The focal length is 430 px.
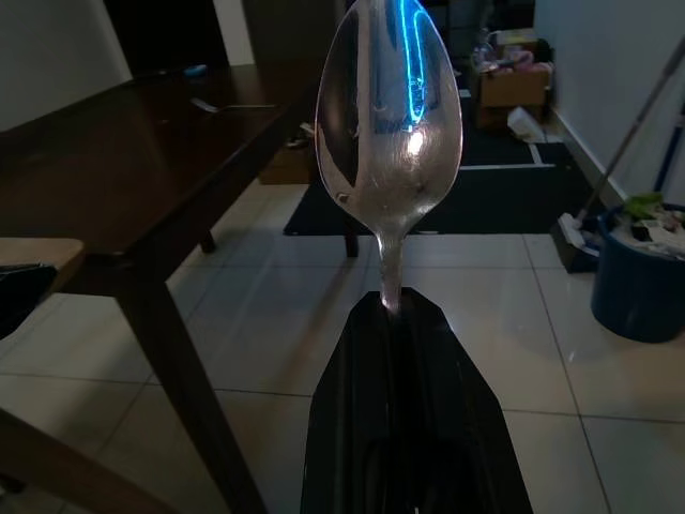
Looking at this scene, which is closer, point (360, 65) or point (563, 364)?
point (360, 65)

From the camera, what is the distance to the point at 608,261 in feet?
3.802

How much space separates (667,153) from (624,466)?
916mm

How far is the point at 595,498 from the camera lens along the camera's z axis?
88.2 centimetres

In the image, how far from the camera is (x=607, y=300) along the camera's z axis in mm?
1211

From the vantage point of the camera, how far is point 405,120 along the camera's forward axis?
0.108 metres

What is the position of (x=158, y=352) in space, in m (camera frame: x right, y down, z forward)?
(-0.241, 0.132, 0.564)

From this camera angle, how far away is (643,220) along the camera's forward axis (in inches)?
46.15

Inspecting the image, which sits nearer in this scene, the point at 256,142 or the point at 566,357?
the point at 256,142

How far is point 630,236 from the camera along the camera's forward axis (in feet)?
3.699

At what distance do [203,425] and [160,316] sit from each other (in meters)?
0.215

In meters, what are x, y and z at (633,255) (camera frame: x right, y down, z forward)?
(0.710, 0.009, 1.056)

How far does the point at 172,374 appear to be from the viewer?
0.590m

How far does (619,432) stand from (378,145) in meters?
1.160

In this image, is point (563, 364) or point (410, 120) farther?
point (563, 364)

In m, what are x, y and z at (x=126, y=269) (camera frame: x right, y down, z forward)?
(-0.243, 0.020, 0.483)

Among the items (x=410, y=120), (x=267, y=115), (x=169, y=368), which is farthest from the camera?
(x=267, y=115)

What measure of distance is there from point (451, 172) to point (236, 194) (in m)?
0.644

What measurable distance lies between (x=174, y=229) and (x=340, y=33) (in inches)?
19.47

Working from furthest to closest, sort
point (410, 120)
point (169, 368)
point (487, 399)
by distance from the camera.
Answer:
point (169, 368), point (410, 120), point (487, 399)

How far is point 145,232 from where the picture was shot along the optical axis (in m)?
0.506

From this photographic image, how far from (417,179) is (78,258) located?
0.458m

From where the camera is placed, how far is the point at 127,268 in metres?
0.483
